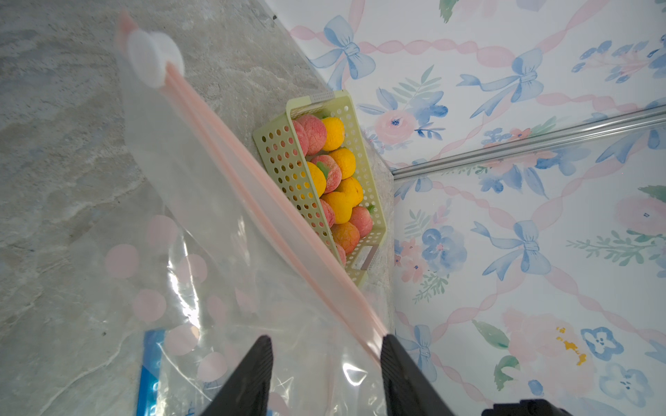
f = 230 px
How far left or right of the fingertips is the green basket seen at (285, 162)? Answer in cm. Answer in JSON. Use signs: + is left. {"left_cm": 6.0}
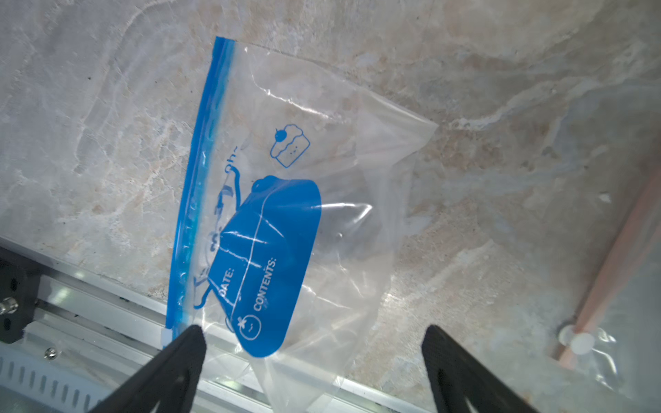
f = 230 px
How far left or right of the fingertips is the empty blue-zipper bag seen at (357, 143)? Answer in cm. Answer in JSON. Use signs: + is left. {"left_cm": -2.9}
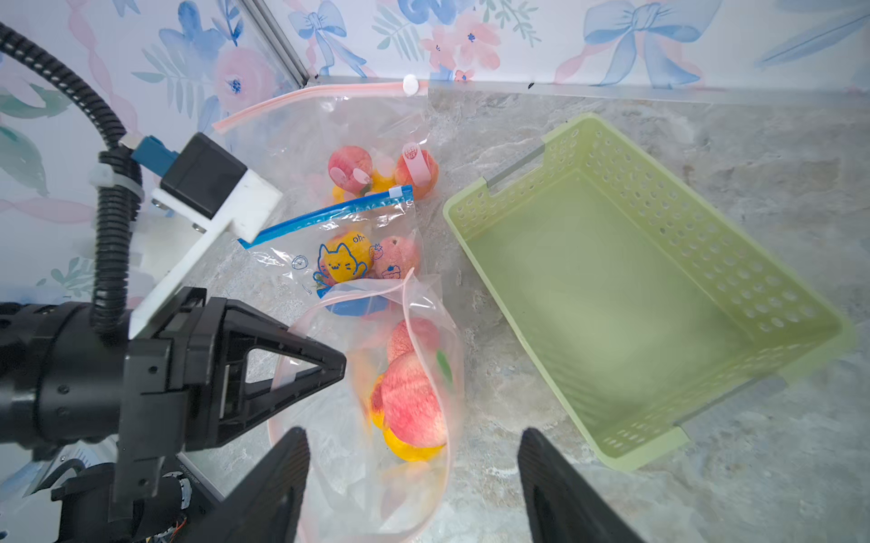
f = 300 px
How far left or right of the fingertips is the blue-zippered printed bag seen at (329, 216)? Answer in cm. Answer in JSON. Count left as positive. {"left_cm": 10.3}
